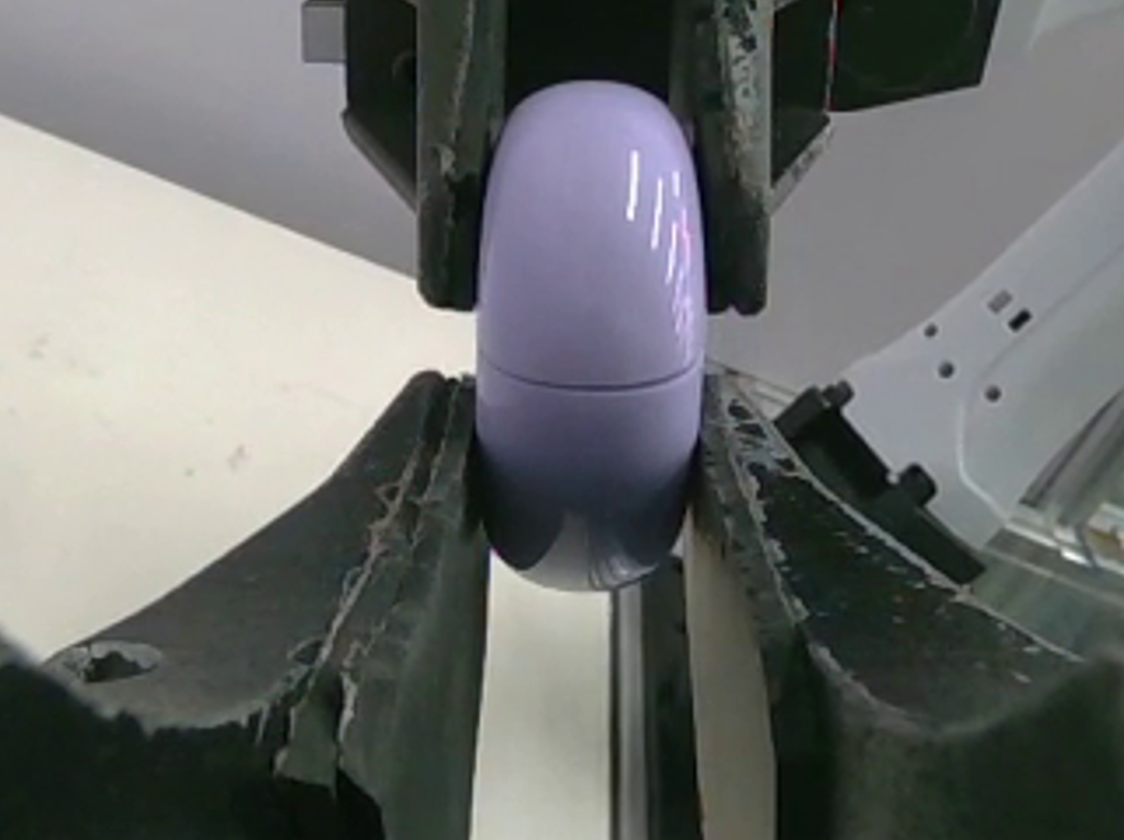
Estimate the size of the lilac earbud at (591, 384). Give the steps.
Actual size: about 4.5 cm
Endpoints: (591, 85), (591, 589)
Apparent size = 589 - 85 = 504 px
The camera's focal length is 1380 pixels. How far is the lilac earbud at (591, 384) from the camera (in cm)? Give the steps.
Depth = focal length * actual size / apparent size = 1380 * 4.5 / 504 = 12.3 cm
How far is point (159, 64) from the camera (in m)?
0.737
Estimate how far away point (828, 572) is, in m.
0.090
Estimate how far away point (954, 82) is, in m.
0.319
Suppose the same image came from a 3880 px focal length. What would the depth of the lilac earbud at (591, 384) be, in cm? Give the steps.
Depth = focal length * actual size / apparent size = 3880 * 4.5 / 504 = 34.6 cm
